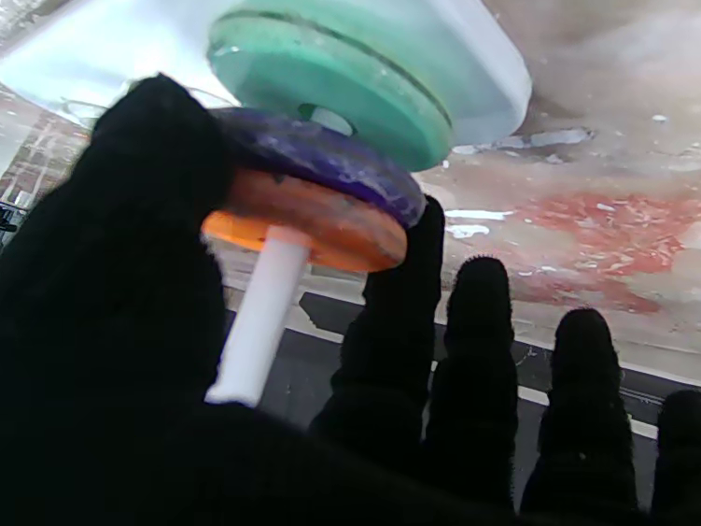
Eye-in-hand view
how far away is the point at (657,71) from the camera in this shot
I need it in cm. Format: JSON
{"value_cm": 10.0}

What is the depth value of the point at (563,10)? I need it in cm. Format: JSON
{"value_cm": 9.4}

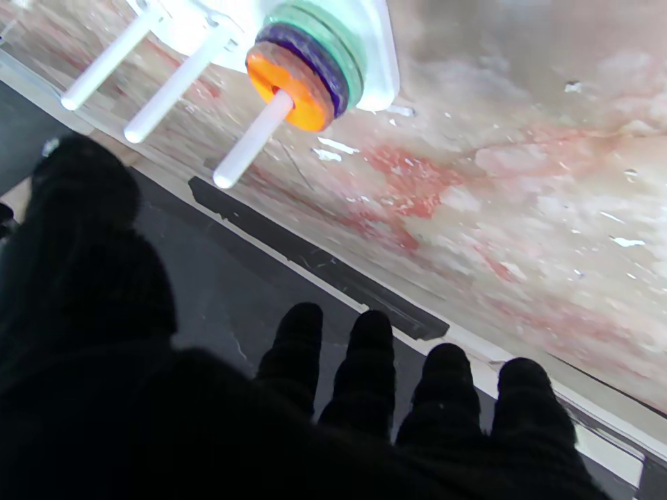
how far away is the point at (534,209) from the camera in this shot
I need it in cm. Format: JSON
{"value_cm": 21.7}

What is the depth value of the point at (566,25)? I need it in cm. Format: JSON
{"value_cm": 11.6}

